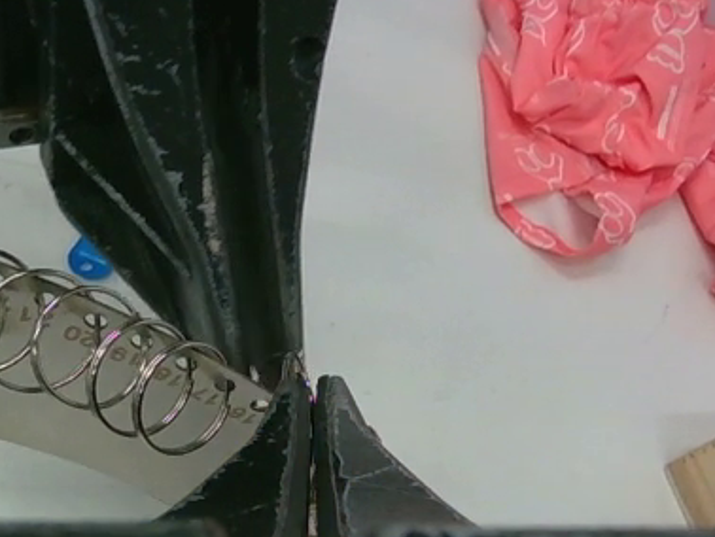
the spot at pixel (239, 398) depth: 5.8 inches.
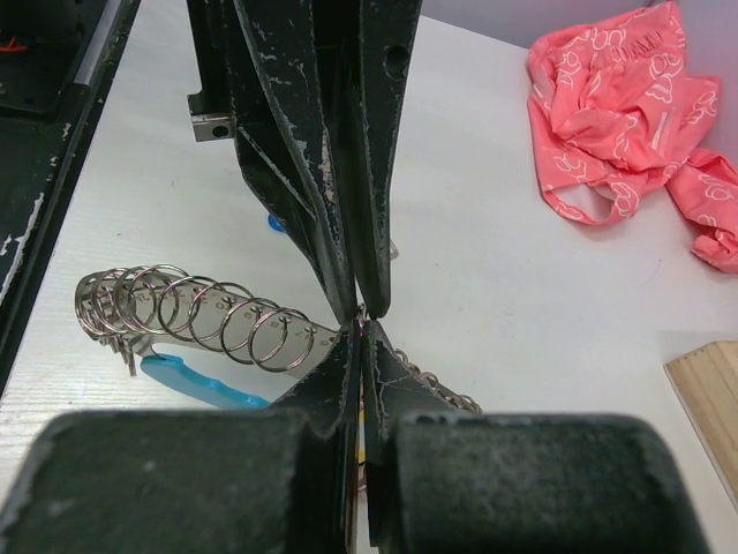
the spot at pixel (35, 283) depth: 10.2 inches.
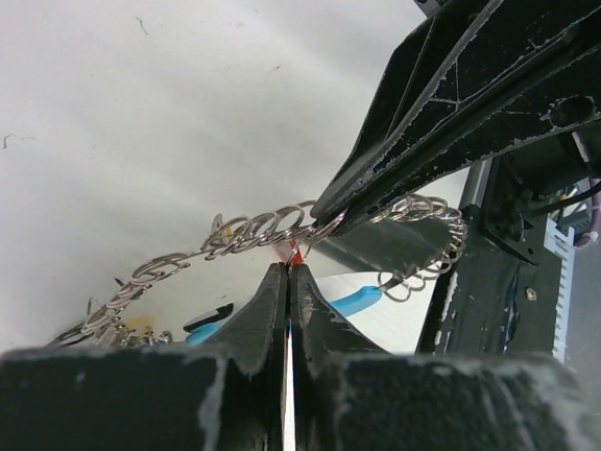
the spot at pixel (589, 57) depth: 3.7 inches.
